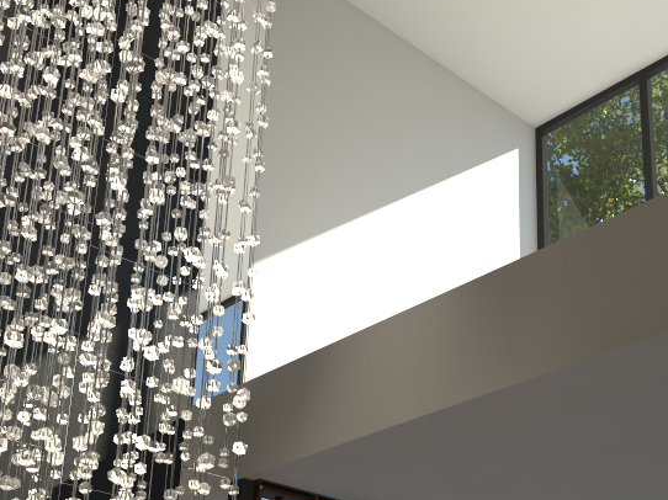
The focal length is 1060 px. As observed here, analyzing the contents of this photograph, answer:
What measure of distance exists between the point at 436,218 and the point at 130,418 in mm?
4132

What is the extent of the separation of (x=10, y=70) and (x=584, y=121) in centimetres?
485

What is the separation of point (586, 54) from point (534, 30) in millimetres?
416

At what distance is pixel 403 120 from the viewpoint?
681 cm

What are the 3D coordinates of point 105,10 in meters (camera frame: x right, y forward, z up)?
(-0.72, 3.68, 0.74)

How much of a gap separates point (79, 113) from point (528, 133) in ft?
14.2

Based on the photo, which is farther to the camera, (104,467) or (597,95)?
(597,95)

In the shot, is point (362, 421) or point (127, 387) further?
point (362, 421)

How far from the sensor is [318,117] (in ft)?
20.7

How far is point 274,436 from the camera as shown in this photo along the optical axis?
16.0 feet

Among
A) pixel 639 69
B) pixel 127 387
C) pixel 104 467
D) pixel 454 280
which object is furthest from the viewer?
pixel 639 69

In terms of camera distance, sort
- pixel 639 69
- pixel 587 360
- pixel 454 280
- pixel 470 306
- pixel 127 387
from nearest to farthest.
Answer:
1. pixel 127 387
2. pixel 587 360
3. pixel 470 306
4. pixel 454 280
5. pixel 639 69

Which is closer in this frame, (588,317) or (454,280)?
(588,317)

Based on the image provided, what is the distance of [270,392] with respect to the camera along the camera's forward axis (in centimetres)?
503

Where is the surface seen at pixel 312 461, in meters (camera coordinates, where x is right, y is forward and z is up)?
(-0.10, 4.70, -0.94)

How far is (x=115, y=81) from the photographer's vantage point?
213 inches

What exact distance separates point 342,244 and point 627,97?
2.41 m

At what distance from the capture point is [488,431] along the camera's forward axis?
4263 millimetres

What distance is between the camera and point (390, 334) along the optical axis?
4.48m

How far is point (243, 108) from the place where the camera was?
5.93 m

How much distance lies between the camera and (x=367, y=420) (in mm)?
4391

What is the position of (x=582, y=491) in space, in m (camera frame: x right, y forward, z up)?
(1.19, 4.95, -1.15)

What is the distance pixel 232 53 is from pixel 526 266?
1.28 m
